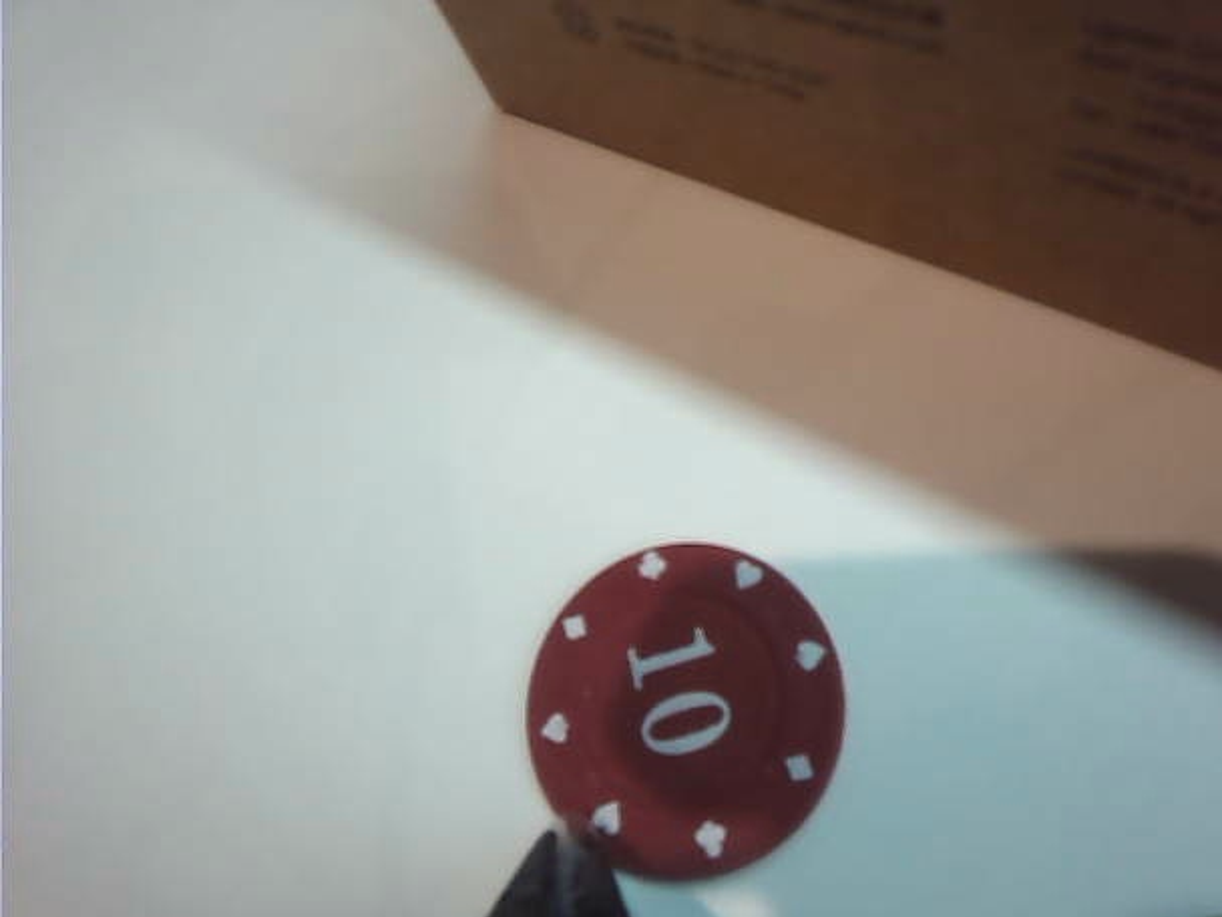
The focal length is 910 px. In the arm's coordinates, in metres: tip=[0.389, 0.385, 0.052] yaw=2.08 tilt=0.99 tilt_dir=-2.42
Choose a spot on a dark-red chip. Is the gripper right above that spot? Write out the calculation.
Dark-red chip: pixel (684, 708)
Going straight down, the gripper lands at: (608, 839)
Error right in the image ≈ 0.009 m
Error up in the image ≈ 0.014 m
Image right, in the arm's axes = (cos(yaw), sin(yaw)) = (cos(2.08), sin(2.08)) = (-0.487, 0.873)
Image up, in the arm's axes = (-sin(yaw), cos(yaw)) = (-0.873, -0.487)
Move = error right * image right + error up * image up = 0.009 * (-0.487, 0.873) + 0.014 * (-0.873, -0.487) = (-0.017, 0.001) m
New position = tip + move = (0.389, 0.385) + (-0.017, 0.001) = (0.372, 0.386) m
Length of the move = sqrt((-0.017)^2 + 0.001^2) = 0.017 m
Lined up (within 0.02 m)? 0.017 < 0.02, so yes
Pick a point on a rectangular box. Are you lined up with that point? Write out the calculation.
Rectangular box: pixel (905, 121)
Going straight down, the gripper lands at: (608, 839)
Error right in the image ≈ 0.041 m
Error up in the image ≈ 0.070 m
Image right, in the arm's axes = (cos(yaw), sin(yaw)) = (cos(2.08), sin(2.08)) = (-0.487, 0.873)
Image up, in the arm's axes = (-sin(yaw), cos(yaw)) = (-0.873, -0.487)
Move = error right * image right + error up * image up = 0.041 * (-0.487, 0.873) + 0.070 * (-0.873, -0.487) = (-0.081, 0.002) m
New position = tip + move = (0.389, 0.385) + (-0.081, 0.002) = (0.308, 0.387) m
Length of the move = sqrt((-0.081)^2 + 0.002^2) = 0.081 m
Lined up (within 0.02 m)? 0.081 >= 0.02, so no
